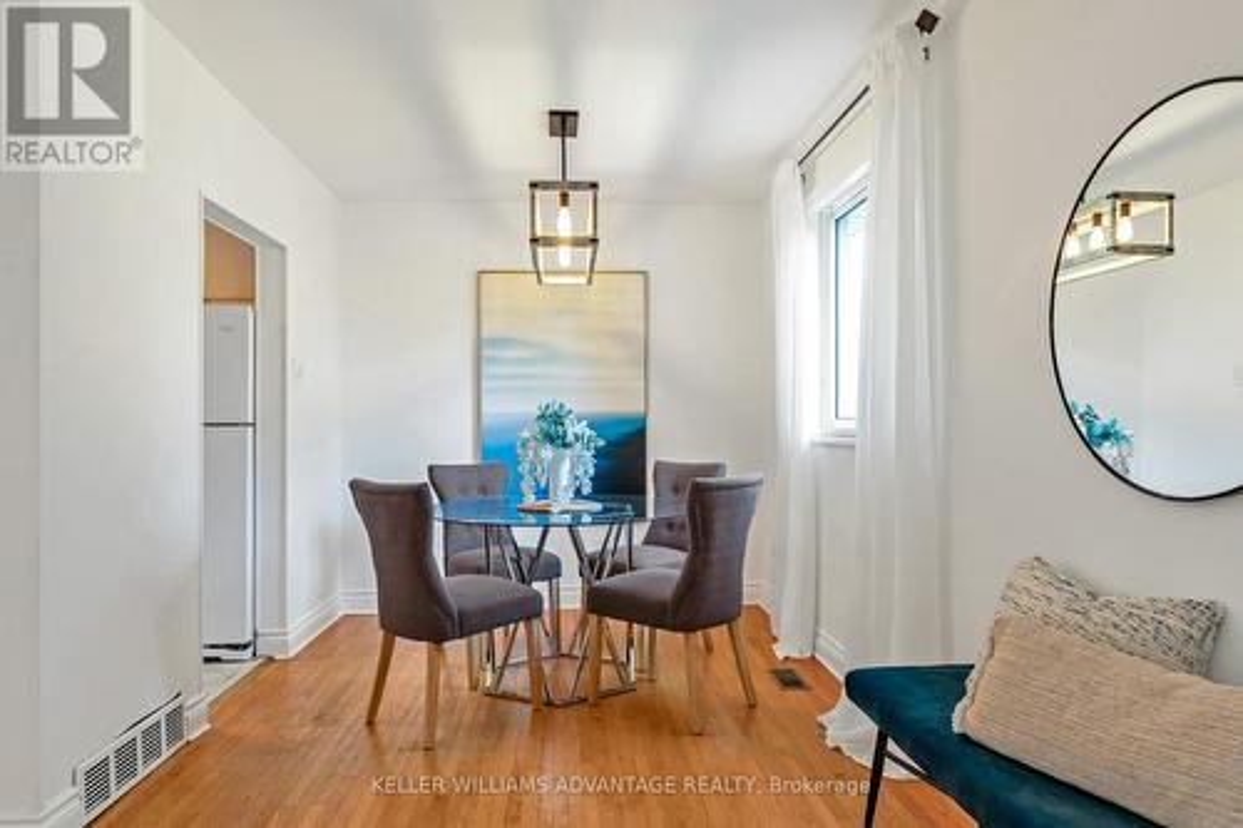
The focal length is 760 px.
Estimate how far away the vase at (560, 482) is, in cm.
337.1
